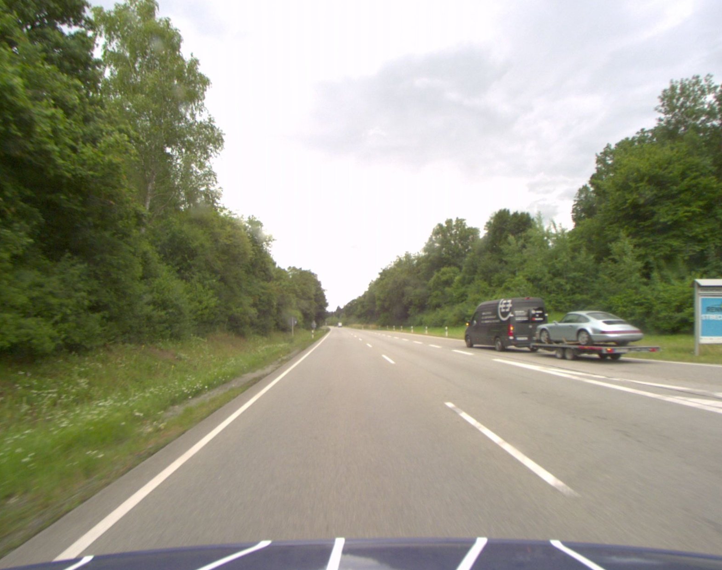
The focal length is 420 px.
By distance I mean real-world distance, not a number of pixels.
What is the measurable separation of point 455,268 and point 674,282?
4130 centimetres

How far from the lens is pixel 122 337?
14.2 meters

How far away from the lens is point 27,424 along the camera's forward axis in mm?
7280

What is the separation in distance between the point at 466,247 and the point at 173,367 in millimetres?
70216

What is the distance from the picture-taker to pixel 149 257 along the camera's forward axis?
688 inches

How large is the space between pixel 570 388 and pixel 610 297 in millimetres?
32779

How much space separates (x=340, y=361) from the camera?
58.3 feet

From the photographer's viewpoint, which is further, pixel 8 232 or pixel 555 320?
pixel 555 320

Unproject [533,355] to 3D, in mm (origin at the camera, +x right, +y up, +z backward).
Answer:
(7589, -3181, -18800)

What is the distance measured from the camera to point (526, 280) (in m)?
46.0

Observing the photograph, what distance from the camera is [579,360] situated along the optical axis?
48.6ft

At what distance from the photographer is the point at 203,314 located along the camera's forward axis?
20697 millimetres

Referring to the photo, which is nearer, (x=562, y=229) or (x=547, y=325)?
(x=547, y=325)

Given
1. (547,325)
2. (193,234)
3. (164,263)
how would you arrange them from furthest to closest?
(193,234), (164,263), (547,325)

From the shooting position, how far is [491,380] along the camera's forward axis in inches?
439

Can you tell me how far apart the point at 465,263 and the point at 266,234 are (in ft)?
141

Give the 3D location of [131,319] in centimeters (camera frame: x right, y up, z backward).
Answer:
(-823, -126, -1458)

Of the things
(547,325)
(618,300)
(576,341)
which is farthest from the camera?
(618,300)

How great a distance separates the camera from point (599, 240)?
42.2 m

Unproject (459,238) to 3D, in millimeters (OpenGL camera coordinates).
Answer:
(18008, 8220, -79903)

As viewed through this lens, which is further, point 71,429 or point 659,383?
point 659,383

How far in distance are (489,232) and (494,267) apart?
9.68 metres

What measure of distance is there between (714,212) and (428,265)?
46320 mm
